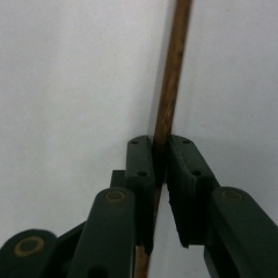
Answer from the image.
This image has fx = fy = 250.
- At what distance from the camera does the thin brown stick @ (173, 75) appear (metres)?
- 0.099 m
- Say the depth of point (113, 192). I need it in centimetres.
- 6.9 cm
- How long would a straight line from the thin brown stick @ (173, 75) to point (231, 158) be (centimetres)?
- 4.4 cm
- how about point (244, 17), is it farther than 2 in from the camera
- yes
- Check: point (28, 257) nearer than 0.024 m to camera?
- no
